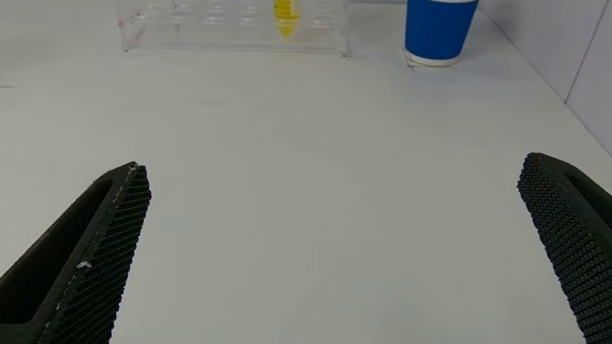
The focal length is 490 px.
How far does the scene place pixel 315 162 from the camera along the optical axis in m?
0.37

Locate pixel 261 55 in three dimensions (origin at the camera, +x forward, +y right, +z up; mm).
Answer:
(515, -47, 120)

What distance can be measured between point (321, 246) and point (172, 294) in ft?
0.30

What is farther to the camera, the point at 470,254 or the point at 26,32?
the point at 26,32

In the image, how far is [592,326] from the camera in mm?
92

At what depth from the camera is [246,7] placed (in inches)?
24.36

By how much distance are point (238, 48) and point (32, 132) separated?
0.740 feet

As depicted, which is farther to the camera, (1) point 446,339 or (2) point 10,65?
(2) point 10,65

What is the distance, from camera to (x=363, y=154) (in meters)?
0.38

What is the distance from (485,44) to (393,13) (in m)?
0.13

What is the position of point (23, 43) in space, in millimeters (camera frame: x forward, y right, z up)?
(522, -301, 137)

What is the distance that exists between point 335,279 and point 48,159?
231 millimetres

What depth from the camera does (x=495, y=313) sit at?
0.859ft

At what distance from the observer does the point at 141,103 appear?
42.7 centimetres

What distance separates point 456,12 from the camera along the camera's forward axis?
471 millimetres

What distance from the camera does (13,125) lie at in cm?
39.3

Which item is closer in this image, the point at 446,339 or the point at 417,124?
the point at 446,339

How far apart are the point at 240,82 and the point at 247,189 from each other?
16.1cm

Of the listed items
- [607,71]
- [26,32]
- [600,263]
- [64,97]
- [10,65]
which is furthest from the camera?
[26,32]

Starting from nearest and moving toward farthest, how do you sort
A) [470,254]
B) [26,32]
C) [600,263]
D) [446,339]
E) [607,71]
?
[600,263]
[446,339]
[470,254]
[607,71]
[26,32]

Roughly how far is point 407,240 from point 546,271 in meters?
0.08

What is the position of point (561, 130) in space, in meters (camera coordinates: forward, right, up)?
(0.422, 0.216, 0.035)

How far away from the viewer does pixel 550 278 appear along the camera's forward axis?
28.3cm
